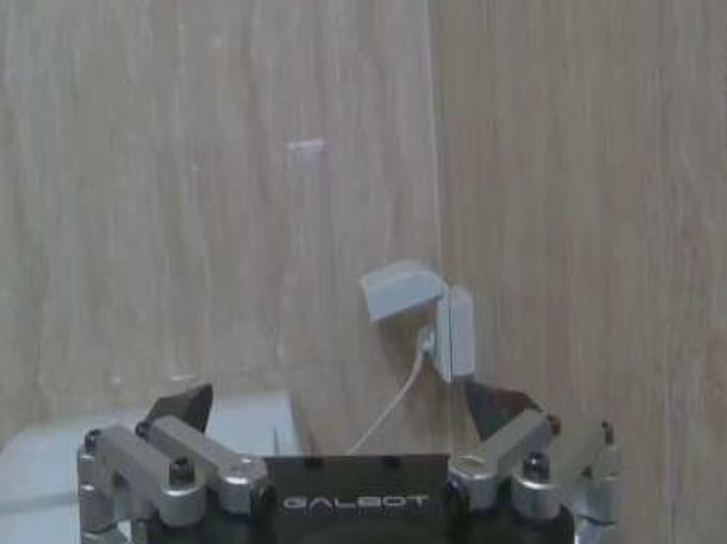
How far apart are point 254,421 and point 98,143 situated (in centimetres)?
43.8

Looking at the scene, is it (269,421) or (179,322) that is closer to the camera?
(269,421)

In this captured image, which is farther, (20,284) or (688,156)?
(20,284)

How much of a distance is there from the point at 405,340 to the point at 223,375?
1.022ft

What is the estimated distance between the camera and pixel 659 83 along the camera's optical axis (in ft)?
1.25

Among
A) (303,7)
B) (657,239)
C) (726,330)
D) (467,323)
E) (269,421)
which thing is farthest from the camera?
(303,7)

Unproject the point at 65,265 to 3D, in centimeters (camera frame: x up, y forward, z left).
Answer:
(0.8, 83.2, 49.2)

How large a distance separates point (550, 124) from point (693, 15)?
0.19m

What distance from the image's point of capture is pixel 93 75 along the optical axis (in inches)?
32.02

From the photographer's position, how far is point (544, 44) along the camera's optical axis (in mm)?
531

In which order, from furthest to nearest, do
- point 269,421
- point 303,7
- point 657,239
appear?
point 303,7 → point 269,421 → point 657,239

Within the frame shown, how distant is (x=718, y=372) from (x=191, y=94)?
0.75m

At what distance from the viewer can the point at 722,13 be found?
32.6 cm

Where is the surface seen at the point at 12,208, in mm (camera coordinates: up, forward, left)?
(77, 813, 575)

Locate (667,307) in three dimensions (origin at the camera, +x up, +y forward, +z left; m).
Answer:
(-0.018, 0.392, -0.214)

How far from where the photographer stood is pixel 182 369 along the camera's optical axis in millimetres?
872

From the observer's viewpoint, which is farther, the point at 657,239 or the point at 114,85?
the point at 114,85

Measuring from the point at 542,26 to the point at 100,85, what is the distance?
671mm

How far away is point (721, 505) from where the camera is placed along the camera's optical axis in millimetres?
360

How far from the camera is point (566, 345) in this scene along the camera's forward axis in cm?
53.5

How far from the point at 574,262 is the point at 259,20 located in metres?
0.58

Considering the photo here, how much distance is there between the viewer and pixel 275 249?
2.873 ft

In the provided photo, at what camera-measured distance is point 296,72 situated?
2.811ft
